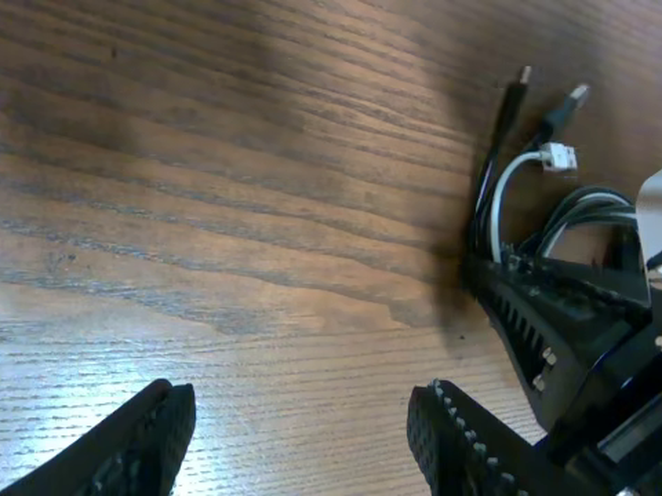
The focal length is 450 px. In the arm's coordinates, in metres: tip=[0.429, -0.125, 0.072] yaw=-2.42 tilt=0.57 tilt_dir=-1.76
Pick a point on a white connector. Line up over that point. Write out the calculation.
White connector: pixel (557, 153)
Where the gripper would land: (201, 314)
Offset right in the picture: about 0.180 m
Offset up in the picture: about 0.067 m
Picture right, in the arm's axes = (cos(yaw), sin(yaw)) = (cos(-2.42), sin(-2.42)) = (-0.751, -0.661)
Picture up, in the arm's axes = (-sin(yaw), cos(yaw)) = (0.661, -0.751)
Move = offset right * picture right + offset up * picture up = 0.180 * (-0.751, -0.661) + 0.067 * (0.661, -0.751) = (-0.091, -0.169) m
Target = tip + move = (0.429, -0.125) + (-0.091, -0.169) = (0.338, -0.294) m
Length of the move = sqrt((-0.091)^2 + (-0.169)^2) = 0.192 m
Lined up to begin with (within 0.02 m)? 0.192 >= 0.02, so no
